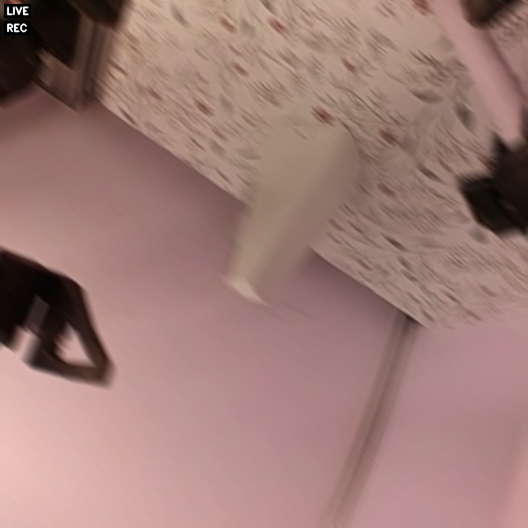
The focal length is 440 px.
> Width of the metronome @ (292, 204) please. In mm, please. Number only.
98
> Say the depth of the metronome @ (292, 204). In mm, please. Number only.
434
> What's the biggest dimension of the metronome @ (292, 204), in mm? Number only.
198
